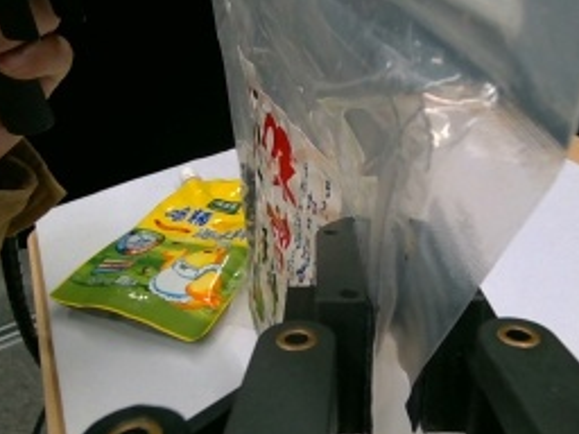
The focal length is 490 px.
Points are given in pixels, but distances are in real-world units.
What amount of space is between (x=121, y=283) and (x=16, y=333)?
1.18 m

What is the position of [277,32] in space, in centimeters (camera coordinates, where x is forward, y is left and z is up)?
(10.5, 0.2, 3.9)

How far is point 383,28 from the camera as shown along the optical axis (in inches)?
3.07

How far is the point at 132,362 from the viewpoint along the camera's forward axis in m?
0.37

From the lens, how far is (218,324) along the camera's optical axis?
383 mm

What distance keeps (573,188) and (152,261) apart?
0.39 meters

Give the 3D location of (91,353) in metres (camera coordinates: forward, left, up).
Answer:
(0.380, 0.147, -0.103)

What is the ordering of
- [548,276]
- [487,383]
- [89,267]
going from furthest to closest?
[89,267], [548,276], [487,383]

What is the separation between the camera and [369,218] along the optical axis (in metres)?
0.09

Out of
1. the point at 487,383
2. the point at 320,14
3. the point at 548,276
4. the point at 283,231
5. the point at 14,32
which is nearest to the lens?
the point at 487,383

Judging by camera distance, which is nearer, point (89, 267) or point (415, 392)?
point (415, 392)

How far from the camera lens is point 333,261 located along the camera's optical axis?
8.4 cm

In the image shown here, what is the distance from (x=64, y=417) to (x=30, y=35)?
249 mm

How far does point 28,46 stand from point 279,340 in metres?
0.23

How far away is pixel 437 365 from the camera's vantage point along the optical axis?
0.08 metres

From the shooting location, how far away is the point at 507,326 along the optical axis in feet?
0.23

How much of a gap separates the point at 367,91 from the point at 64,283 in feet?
1.31

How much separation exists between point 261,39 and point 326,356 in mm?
81

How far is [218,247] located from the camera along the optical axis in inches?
17.03

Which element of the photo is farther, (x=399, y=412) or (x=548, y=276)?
(x=548, y=276)

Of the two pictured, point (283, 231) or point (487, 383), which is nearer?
point (487, 383)

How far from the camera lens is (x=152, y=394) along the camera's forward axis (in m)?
0.34

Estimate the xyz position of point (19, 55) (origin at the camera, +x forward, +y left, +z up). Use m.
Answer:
(0.244, 0.126, 0.076)
